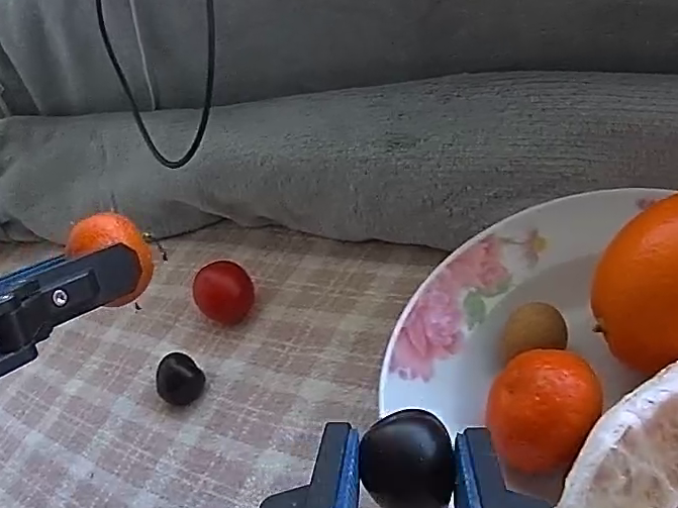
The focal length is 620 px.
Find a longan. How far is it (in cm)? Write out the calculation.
Location: (534, 329)
Edge pixels: (501, 337), (564, 321)
Apparent span = √((564 - 501)² + (337 - 321)²) = 65 px
Physical span ≈ 2.5 cm
Distance = focal length × physical span / apparent span = 620 × 2.5 / 65 = 23.8 cm
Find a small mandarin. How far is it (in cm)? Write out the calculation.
Location: (542, 408)
Edge pixels: (540, 476), (548, 348)
Apparent span = √((548 - 540)² + (476 - 348)²) = 128 px
Physical span ≈ 4.1 cm
Distance = focal length × physical span / apparent span = 620 × 4.1 / 128 = 19.9 cm
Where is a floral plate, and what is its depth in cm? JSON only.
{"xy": [425, 317], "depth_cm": 23.9}
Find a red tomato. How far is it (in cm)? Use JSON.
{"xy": [223, 289], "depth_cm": 30.3}
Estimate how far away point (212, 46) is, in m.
0.32
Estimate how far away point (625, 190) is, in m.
0.25
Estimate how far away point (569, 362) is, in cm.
19.2
